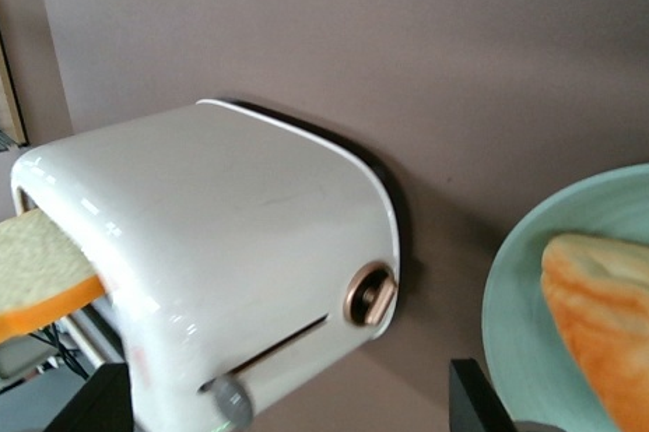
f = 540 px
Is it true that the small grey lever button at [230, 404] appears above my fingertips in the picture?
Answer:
No.
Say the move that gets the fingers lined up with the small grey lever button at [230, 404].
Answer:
1 inch to the left, 2 inches down.
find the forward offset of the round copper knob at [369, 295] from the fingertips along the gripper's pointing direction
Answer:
5 inches.
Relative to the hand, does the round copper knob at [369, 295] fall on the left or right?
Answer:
Right.
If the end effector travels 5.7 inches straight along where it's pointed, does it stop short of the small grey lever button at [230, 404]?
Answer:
No.
